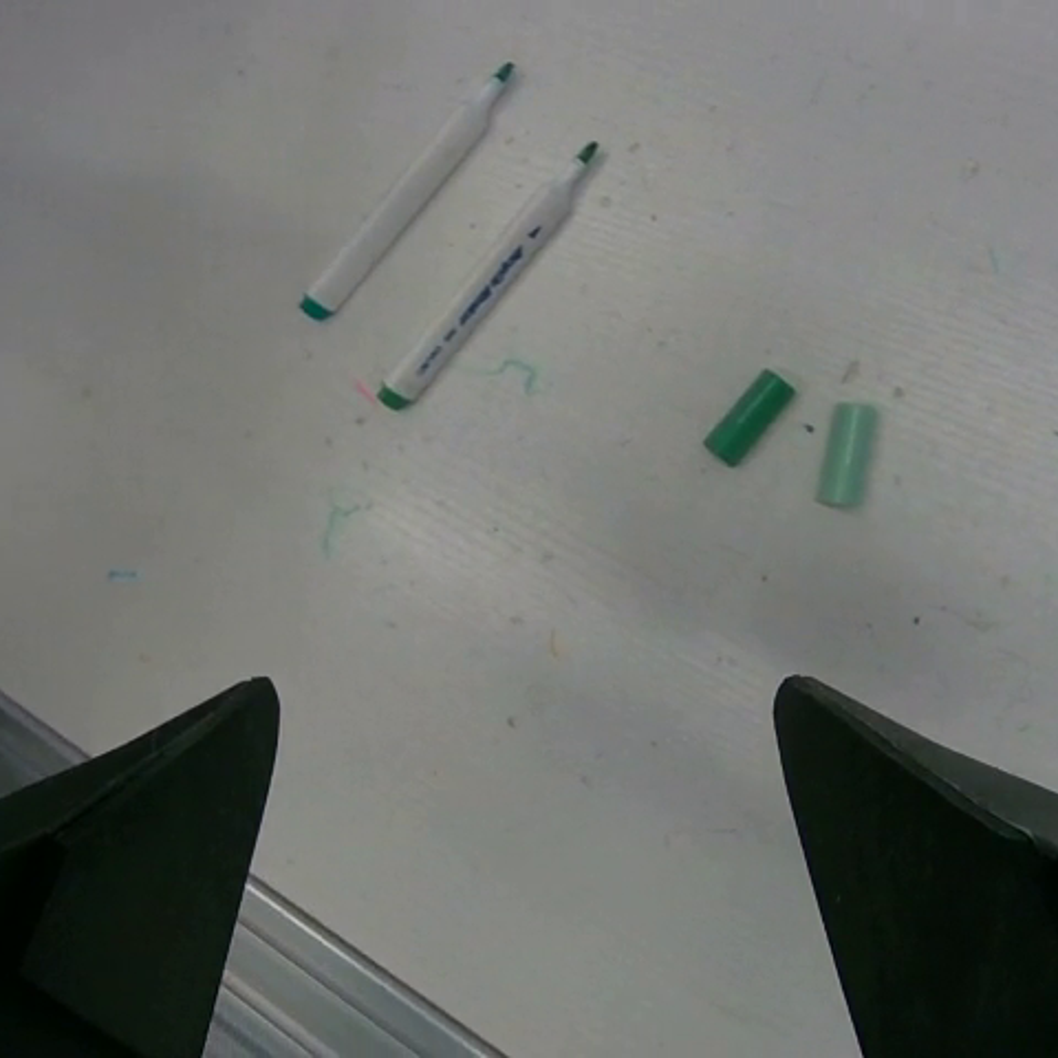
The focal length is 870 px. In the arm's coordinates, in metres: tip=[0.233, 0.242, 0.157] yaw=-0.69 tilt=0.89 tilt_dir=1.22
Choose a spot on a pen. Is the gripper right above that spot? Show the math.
Pen: at (527, 232)
Spot straight below the gripper: (695, 575)
Gap right in the image ~ -0.054 m
Gap up in the image ~ 0.112 m
Image right, in the arm's axes = (cos(yaw), sin(yaw)) = (cos(-0.69), sin(-0.69)) = (0.771, -0.637)
Image up, in the arm's axes = (-sin(yaw), cos(yaw)) = (0.637, 0.771)
Move = gap right * image right + gap up * image up = -0.054 * (0.771, -0.637) + 0.112 * (0.637, 0.771) = (0.030, 0.121) m
Target = tip + move = (0.233, 0.242) + (0.030, 0.121) = (0.263, 0.363) m
Distance to move = sqrt(0.030**2 + 0.121**2) = 0.125 m
Lined up (within 0.02 m)? 0.125 >= 0.02, so no
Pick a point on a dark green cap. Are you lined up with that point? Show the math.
Dark green cap: at (768, 397)
Spot straight below the gripper: (695, 575)
Gap right in the image ~ 0.023 m
Gap up in the image ~ 0.055 m
Image right, in the arm's axes = (cos(yaw), sin(yaw)) = (cos(-0.69), sin(-0.69)) = (0.771, -0.637)
Image up, in the arm's axes = (-sin(yaw), cos(yaw)) = (0.637, 0.771)
Move = gap right * image right + gap up * image up = 0.023 * (0.771, -0.637) + 0.055 * (0.637, 0.771) = (0.053, 0.028) m
Target = tip + move = (0.233, 0.242) + (0.053, 0.028) = (0.286, 0.270) m
Distance to move = sqrt(0.053**2 + 0.028**2) = 0.060 m
Lined up (within 0.02 m)? 0.060 >= 0.02, so no
